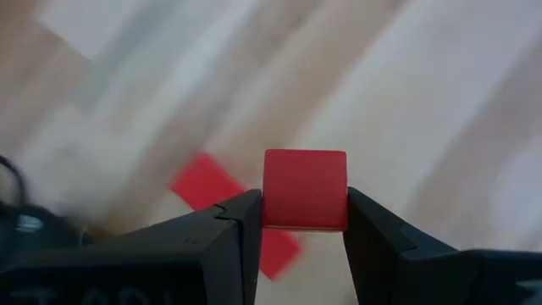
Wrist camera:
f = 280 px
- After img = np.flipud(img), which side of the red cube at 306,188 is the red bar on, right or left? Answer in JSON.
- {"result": "left"}
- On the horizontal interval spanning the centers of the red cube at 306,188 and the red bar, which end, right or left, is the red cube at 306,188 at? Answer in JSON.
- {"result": "right"}
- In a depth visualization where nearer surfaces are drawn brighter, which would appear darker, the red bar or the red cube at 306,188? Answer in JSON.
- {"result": "the red bar"}
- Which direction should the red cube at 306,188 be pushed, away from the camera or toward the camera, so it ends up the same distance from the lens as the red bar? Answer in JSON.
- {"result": "away from the camera"}
